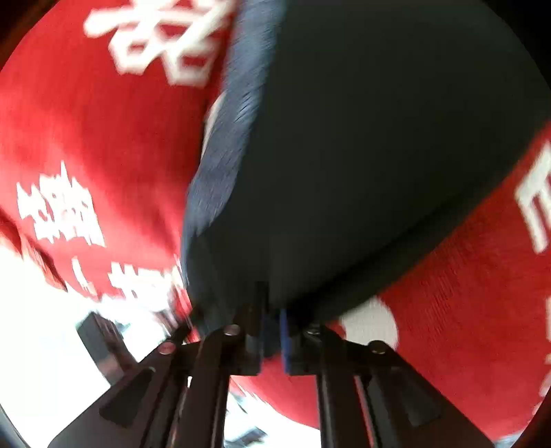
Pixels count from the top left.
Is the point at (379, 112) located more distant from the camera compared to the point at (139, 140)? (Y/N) N
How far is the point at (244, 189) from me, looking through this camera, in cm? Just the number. 13
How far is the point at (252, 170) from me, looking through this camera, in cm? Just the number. 13
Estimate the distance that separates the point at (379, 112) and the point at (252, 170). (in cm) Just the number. 8
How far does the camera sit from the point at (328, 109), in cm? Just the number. 9
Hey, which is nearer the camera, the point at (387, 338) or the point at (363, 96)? point at (363, 96)
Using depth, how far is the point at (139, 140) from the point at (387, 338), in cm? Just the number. 30
